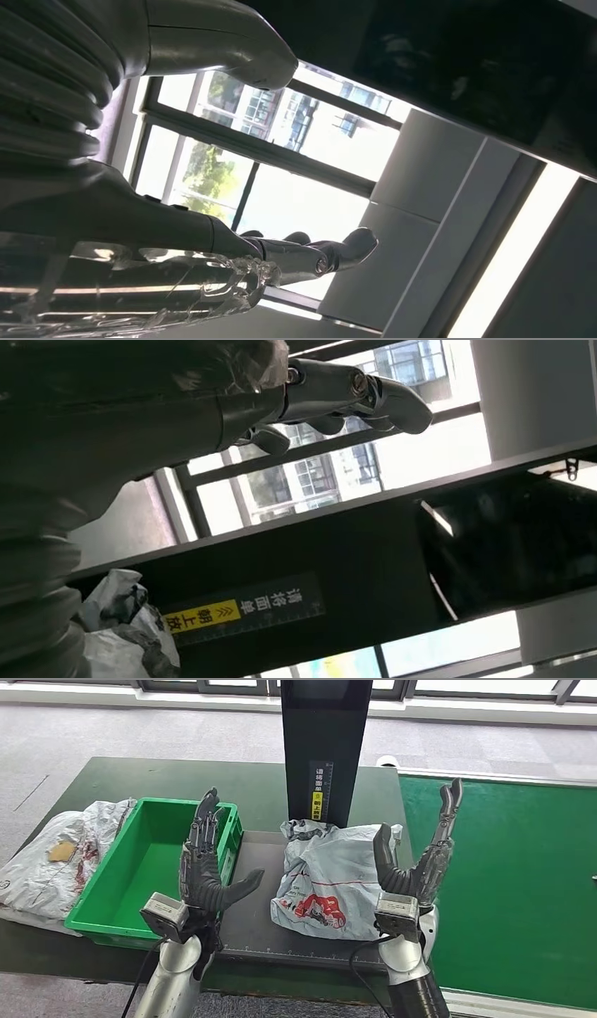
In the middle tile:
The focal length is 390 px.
- depth reading for the column located at x=447, y=555: 0.37m
- depth reading for the spot at x=533, y=418: 2.39m
- distance from camera to the spot at x=571, y=385: 2.32m
- greater camera distance (the spot at x=248, y=570, the spot at x=531, y=380): The spot at x=531, y=380
- the spot at x=531, y=380 to the column located at x=447, y=555 dist: 2.52m
- viewer distance to the spot at x=583, y=355: 2.27m
